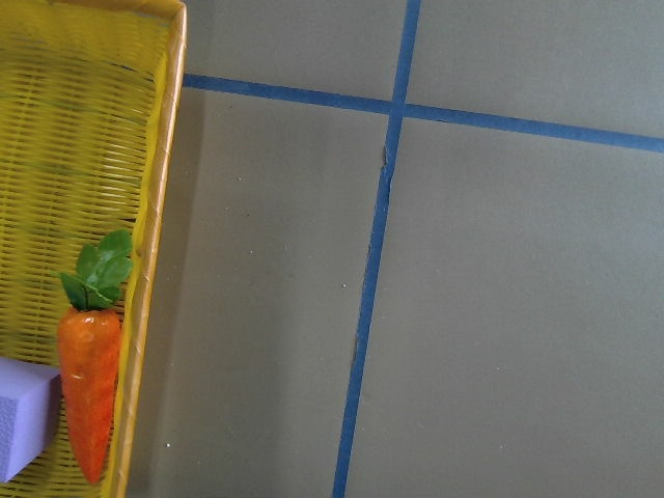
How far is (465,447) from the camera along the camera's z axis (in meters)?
0.38

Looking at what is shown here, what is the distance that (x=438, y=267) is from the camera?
0.37 m

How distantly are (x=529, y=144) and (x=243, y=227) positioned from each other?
0.23m

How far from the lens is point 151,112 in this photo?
1.178 feet

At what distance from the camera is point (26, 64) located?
0.36 meters

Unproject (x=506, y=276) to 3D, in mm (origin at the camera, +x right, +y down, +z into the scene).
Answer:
(134, 22, 371)

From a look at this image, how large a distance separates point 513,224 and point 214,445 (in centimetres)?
29.5

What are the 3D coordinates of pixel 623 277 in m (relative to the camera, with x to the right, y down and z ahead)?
(0.222, 0.023, 0.368)

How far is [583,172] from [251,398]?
31.2 cm

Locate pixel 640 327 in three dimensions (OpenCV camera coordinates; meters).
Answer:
(0.238, 0.062, 0.370)

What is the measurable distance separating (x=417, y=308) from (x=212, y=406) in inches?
7.17

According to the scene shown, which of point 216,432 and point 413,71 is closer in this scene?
point 413,71

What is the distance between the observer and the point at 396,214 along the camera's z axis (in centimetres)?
37.0

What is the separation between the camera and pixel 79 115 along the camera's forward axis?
1.188 feet

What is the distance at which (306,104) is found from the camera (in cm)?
36.6

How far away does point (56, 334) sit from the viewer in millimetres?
377

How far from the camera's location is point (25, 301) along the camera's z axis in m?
0.37

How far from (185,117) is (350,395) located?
0.829 ft

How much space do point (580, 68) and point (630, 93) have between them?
4.2 centimetres
